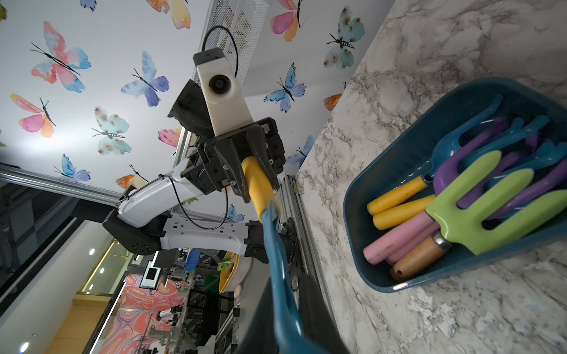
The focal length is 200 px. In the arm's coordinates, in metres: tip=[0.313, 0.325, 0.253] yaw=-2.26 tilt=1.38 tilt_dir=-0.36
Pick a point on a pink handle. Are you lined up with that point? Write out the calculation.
Pink handle: at (396, 237)
Going straight down, the gripper lands at: (509, 328)
Gap right in the image ≈ -0.050 m
Gap up in the image ≈ 0.094 m
Image right, in the arm's axes = (cos(yaw), sin(yaw)) = (cos(-2.26), sin(-2.26)) = (-0.636, -0.772)
Image up, in the arm's axes = (-sin(yaw), cos(yaw)) = (0.772, -0.636)
Move = gap right * image right + gap up * image up = -0.050 * (-0.636, -0.772) + 0.094 * (0.772, -0.636) = (0.104, -0.021) m
Target = tip + move = (0.313, 0.325) + (0.104, -0.021) = (0.417, 0.304) m
Distance to move = sqrt(0.104^2 + (-0.021)^2) = 0.106 m
Lined up (within 0.02 m)? 0.106 >= 0.02, so no
